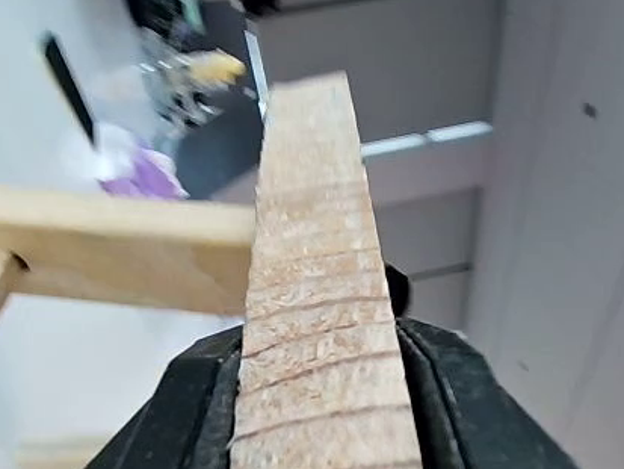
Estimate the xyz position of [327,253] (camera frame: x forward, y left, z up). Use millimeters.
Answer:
(93, -3, -4)

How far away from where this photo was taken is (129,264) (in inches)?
5.07

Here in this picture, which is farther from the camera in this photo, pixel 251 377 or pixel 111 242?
pixel 111 242

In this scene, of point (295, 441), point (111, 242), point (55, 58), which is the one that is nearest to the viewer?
point (295, 441)

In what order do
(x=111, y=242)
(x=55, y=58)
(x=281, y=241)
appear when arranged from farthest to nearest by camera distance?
(x=55, y=58)
(x=111, y=242)
(x=281, y=241)

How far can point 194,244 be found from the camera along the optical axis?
0.395 feet

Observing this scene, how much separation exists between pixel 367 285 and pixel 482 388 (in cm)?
2.8

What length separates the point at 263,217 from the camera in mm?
105

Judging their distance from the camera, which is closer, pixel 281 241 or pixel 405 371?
pixel 405 371

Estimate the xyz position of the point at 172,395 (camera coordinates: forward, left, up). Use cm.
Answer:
(6.5, 2.0, -2.4)

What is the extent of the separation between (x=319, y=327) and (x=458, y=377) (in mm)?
24

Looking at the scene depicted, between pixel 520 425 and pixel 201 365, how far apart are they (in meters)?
0.047

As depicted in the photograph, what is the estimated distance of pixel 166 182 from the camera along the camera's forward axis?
0.647m

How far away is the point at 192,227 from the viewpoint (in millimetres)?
121

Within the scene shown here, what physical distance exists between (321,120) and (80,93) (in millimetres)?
562

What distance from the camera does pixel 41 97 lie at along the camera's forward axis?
0.490 m

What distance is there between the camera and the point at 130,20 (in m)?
0.965

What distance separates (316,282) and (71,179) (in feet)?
1.651

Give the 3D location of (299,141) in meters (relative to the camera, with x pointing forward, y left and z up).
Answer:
(0.128, 0.003, 0.024)

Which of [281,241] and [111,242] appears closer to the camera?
[281,241]

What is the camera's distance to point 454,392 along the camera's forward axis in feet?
0.203

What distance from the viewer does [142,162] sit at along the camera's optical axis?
24.30 inches
